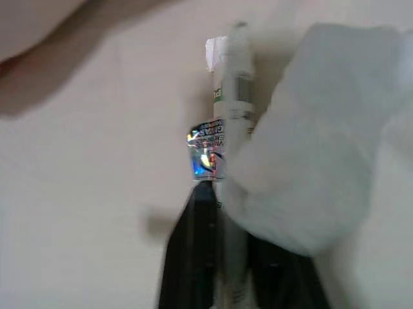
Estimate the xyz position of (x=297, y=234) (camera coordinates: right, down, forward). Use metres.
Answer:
(0.023, 0.021, 0.065)

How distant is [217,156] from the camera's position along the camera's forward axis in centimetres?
8.9

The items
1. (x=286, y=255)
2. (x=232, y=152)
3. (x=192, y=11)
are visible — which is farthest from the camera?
(x=192, y=11)

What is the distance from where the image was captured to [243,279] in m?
0.071

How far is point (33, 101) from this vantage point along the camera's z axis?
0.156m

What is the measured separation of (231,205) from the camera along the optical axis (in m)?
0.074

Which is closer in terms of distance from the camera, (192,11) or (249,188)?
(249,188)

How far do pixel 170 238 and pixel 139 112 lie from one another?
7.8cm

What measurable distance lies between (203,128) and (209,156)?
0.041 feet

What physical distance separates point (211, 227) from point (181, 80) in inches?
3.02

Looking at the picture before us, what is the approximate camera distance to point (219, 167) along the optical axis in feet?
0.282

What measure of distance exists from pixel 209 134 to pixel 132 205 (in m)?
0.057

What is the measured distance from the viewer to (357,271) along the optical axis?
0.283ft

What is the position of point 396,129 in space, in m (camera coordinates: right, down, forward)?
(0.059, -0.007, 0.081)

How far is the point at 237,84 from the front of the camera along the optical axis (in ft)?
0.299

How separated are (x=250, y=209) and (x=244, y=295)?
2.4cm

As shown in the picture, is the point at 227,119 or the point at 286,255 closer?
the point at 286,255

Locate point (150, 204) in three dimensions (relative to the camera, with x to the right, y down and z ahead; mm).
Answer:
(-26, 25, 121)

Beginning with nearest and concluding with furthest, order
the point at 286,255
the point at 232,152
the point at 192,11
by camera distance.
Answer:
the point at 286,255 < the point at 232,152 < the point at 192,11

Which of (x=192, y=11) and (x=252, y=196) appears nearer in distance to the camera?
(x=252, y=196)

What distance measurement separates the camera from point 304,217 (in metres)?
0.067

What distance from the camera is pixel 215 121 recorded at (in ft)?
0.309
